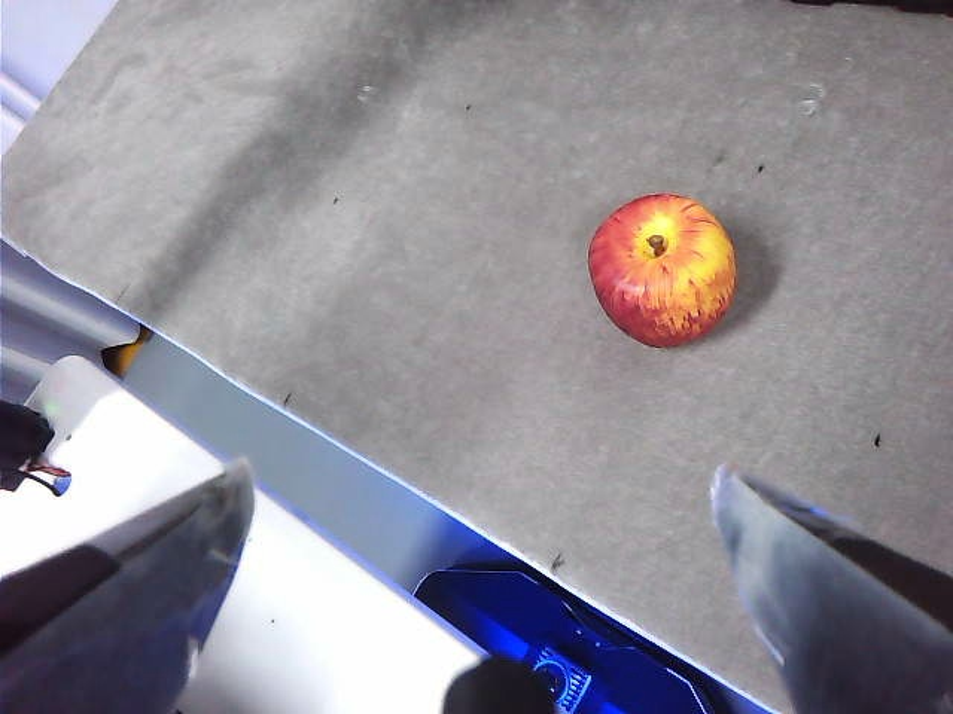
### How wide is the apple from the gripper's point of view, in mm? Roughly is fine.
~74 mm

### Tell me how far into the scene the apple sits, measured from the camera. Measure in mm. Roughly is fine.
~312 mm

